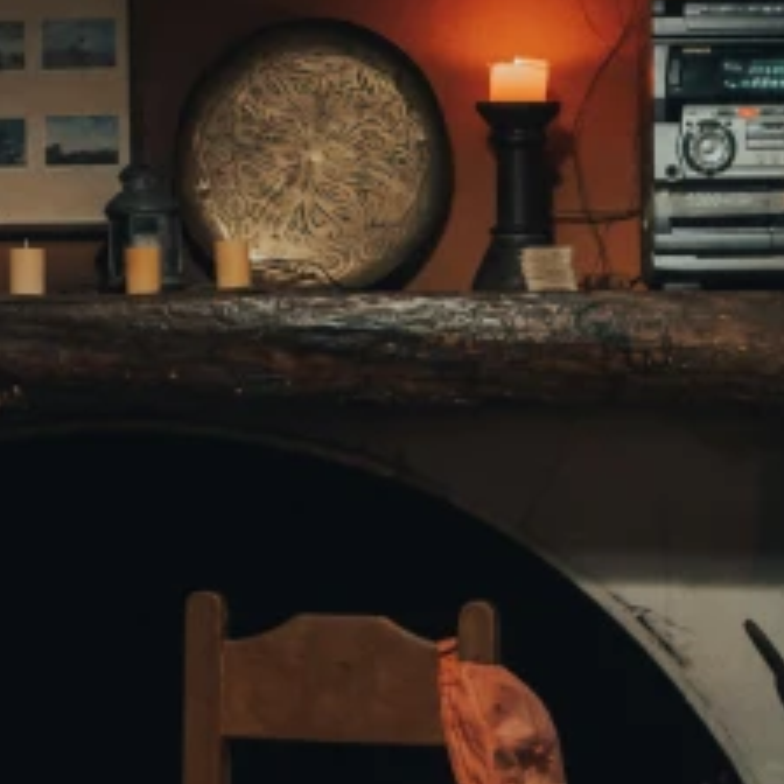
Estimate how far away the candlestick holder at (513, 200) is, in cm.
498.4
